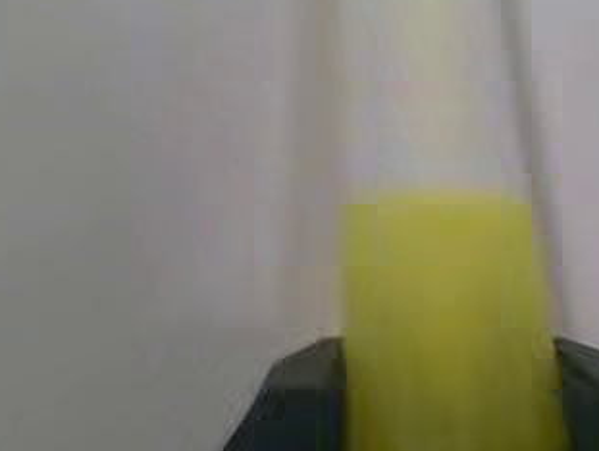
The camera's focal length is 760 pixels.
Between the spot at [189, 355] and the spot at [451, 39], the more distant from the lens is the spot at [451, 39].
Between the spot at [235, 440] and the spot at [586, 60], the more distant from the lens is the spot at [586, 60].
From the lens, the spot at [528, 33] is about 0.133 m away.
